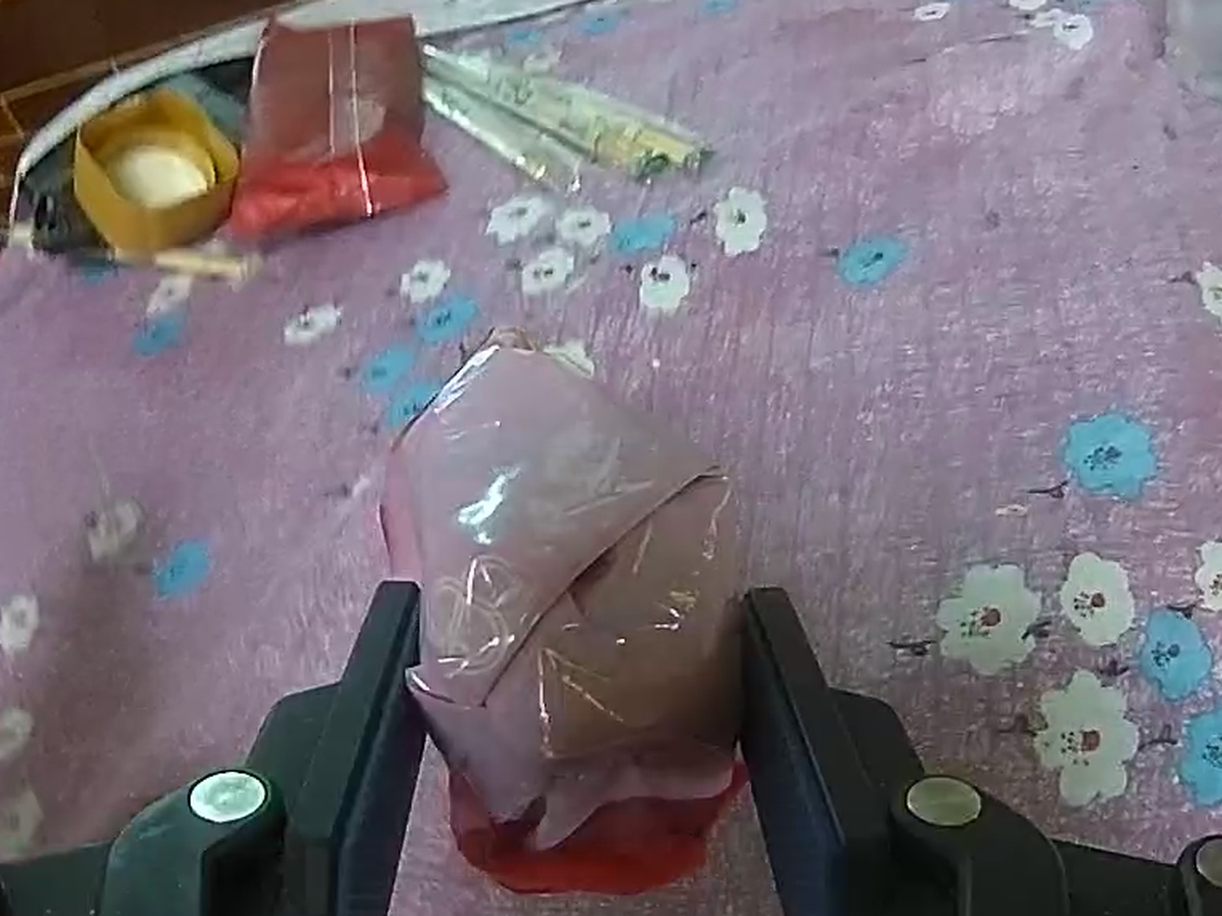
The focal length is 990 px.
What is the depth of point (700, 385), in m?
0.26
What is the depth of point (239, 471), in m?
0.29
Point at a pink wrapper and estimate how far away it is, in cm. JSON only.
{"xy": [559, 532], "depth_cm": 10.7}
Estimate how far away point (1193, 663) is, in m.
0.17
